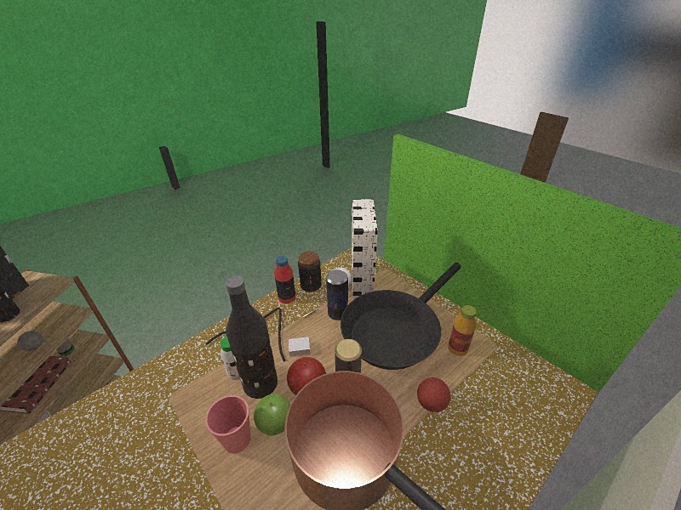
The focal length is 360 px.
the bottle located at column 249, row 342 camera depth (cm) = 66.5
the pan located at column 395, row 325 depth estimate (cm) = 92.4
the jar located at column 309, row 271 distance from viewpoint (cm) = 98.0
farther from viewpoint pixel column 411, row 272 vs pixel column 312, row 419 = pixel column 411, row 272
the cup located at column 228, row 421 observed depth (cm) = 70.7
